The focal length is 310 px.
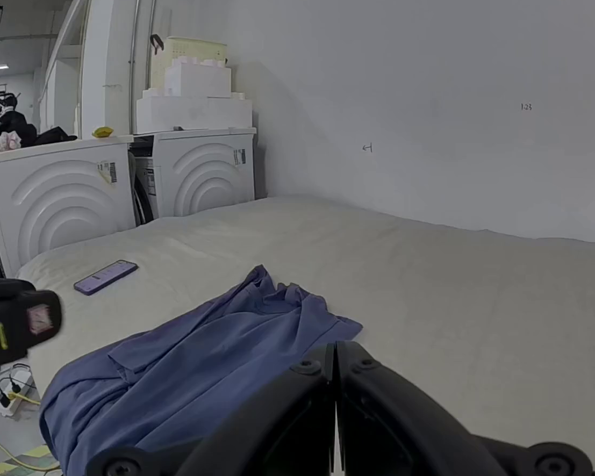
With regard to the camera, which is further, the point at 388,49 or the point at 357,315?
the point at 388,49

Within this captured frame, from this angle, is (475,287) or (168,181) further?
(168,181)

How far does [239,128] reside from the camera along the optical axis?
1423 millimetres

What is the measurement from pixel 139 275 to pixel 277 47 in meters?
1.342

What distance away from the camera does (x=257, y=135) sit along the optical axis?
1.661 meters

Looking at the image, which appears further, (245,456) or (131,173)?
(131,173)

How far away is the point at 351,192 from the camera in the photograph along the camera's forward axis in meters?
1.362

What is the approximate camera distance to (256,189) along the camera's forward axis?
1.739 meters

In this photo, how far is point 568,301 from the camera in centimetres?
45.4

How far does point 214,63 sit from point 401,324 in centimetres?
138.1

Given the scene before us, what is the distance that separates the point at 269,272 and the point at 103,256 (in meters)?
0.495

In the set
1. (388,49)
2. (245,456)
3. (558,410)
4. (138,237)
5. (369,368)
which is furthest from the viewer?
(388,49)

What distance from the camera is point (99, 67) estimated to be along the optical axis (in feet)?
5.090

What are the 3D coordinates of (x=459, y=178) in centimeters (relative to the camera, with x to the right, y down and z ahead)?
(60.6, -22.0, 102.4)

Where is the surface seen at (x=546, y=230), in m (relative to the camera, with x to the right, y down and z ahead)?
(0.884, -0.009, 0.849)

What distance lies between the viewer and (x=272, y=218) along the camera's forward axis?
1.095 metres

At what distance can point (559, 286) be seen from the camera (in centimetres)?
51.7

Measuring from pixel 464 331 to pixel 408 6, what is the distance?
1.212 metres

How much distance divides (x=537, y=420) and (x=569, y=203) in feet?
2.970

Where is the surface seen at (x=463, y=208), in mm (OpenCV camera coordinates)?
(628, -107, 1044)

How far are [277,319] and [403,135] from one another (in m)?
0.962

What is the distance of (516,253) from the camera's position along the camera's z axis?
710 millimetres

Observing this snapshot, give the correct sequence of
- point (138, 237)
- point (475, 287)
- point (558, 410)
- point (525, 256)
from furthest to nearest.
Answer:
point (138, 237), point (525, 256), point (475, 287), point (558, 410)
